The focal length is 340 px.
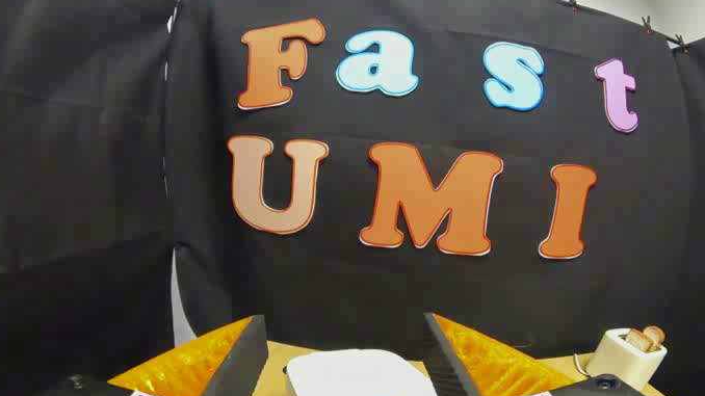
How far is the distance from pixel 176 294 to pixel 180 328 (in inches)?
6.15

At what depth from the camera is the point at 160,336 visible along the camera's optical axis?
35.53 inches

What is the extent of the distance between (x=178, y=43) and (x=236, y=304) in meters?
1.06

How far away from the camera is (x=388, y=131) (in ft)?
2.84

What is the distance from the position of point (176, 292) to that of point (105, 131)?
0.66 meters

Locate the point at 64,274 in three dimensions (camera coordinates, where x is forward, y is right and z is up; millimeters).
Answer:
(525, -648, -210)

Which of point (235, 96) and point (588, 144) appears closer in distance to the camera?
point (588, 144)

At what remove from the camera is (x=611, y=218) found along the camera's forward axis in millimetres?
776

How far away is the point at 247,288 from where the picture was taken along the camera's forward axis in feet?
3.30

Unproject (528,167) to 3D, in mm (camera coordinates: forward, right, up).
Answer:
(817, 485, 89)

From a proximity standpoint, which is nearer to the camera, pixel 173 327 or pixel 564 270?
pixel 564 270

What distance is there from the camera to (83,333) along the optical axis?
0.56 m

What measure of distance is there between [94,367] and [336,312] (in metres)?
0.73

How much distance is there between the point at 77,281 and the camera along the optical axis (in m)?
0.56

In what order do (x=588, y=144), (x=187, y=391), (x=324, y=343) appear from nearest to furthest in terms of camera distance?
(x=187, y=391)
(x=588, y=144)
(x=324, y=343)

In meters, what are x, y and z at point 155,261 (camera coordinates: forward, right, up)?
(0.902, -0.619, -0.236)

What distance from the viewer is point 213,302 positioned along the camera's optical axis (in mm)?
1033

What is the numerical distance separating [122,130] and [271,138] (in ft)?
1.47

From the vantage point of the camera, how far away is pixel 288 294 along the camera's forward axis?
0.95 m

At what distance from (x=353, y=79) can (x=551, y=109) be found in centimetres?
58.5

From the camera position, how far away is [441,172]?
84.6 centimetres

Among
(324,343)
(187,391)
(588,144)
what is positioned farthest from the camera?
(324,343)

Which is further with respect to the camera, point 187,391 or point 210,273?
point 210,273
